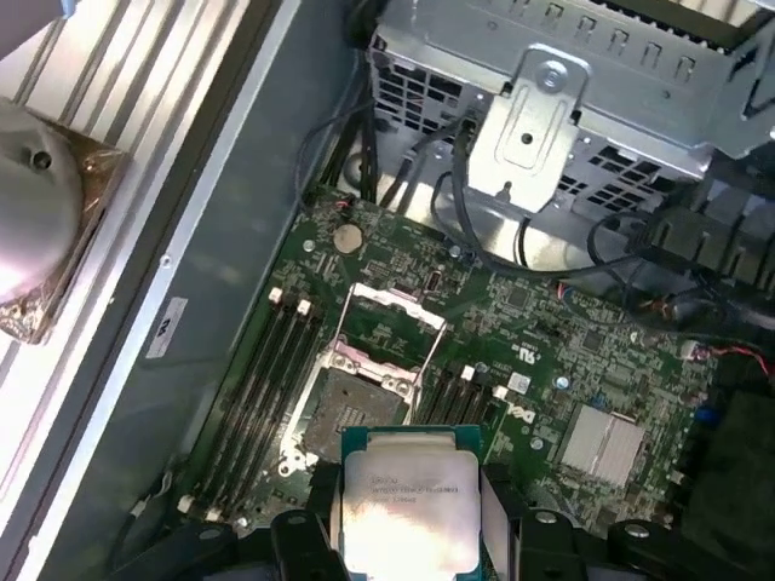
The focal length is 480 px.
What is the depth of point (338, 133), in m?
0.35
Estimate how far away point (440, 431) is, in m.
0.16
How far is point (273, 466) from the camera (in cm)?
32.1
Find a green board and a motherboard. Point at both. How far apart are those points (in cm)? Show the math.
Green board: at (510, 326), depth: about 32.6 cm
Motherboard: at (380, 326), depth: about 32.8 cm
Offset in the image plane: about 8.8 cm
Depth offset = 32.8 - 32.6 = 0.2 cm
Distance = sqrt(offset in the image plane^2 + depth offset^2) = sqrt(8.8^2 + 0.2^2) = 8.8 cm
